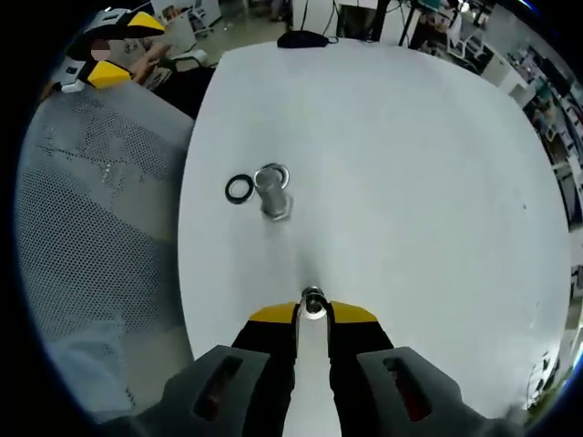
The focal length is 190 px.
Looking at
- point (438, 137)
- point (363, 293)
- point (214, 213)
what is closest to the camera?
point (363, 293)

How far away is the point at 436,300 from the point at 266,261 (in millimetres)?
194

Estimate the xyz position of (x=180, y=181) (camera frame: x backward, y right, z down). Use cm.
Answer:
(-24.3, -18.4, -5.7)

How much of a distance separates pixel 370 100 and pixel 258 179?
0.231m

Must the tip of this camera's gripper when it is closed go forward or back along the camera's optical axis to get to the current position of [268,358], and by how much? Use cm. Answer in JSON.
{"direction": "back", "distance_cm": 7.4}

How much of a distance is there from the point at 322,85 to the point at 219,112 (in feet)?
0.553

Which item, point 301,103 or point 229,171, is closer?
point 229,171

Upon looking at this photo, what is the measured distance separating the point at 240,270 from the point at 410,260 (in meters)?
0.176

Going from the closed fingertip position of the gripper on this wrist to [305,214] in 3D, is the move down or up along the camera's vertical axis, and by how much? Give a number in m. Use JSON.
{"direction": "up", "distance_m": 0.061}

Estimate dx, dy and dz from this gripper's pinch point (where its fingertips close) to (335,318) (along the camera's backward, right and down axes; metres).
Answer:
(0.041, 0.004, -0.006)

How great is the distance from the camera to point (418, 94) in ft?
0.832

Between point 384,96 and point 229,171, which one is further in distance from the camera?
point 384,96

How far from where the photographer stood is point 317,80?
0.844 feet

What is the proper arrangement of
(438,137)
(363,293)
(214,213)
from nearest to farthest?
(363,293), (214,213), (438,137)

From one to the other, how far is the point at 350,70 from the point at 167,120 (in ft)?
1.049

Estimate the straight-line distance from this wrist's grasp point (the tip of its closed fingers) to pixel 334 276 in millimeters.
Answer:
55

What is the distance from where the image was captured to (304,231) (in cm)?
19.2

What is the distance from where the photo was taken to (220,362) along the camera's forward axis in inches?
1.92

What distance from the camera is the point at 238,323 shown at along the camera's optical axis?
0.551 ft

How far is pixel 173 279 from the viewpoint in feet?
0.699

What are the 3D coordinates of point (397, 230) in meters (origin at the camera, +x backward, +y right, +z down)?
(-0.190, 0.099, 0.011)

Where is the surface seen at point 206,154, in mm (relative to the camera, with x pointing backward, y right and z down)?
(-223, -130, -87)

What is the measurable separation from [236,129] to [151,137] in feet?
0.426

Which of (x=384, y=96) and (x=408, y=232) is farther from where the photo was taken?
(x=384, y=96)

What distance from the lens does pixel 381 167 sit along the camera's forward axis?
0.210 metres

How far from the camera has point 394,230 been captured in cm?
19.0

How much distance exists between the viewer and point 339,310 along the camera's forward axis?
0.094 metres
